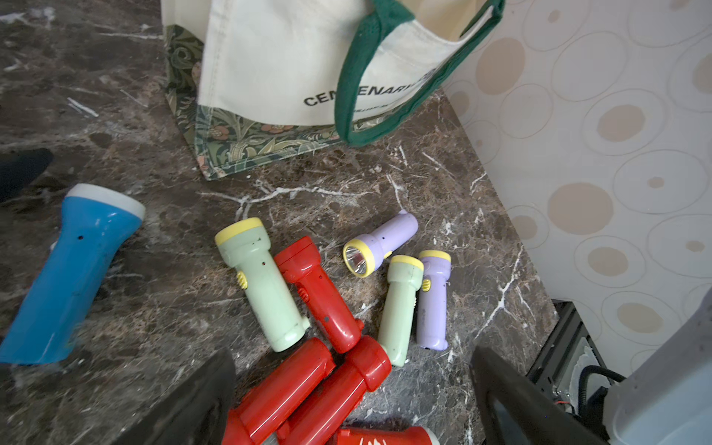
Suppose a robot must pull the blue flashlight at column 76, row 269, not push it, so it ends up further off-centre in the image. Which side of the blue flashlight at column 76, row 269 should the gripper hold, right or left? left
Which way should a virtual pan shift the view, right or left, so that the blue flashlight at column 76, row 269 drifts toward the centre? left
